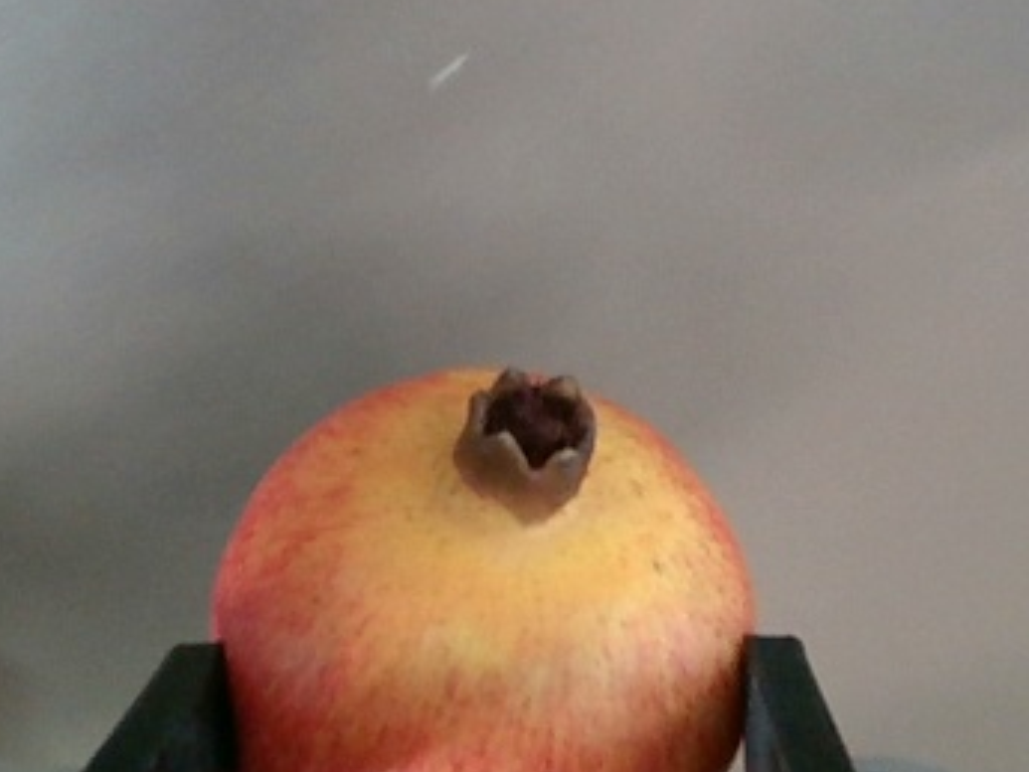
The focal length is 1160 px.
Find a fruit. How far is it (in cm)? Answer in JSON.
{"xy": [484, 600], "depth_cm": 13.1}
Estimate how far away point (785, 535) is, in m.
0.380
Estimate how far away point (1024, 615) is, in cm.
40.1
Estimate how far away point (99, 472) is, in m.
0.363
